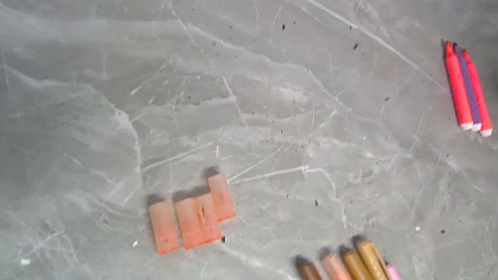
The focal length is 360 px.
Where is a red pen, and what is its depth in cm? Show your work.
Location: (453, 66)
Edge pixels: (447, 41), (467, 128)
Size in the image = sqrt((467 - 447)^2 + (128 - 41)^2) = 89 px
Real size: about 12.0 cm
Depth = focal length * real size / size in the image = 360 * 12.0 / 89 = 48.5 cm
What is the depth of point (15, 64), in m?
0.27
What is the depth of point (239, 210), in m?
0.31
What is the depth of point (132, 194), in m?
0.28
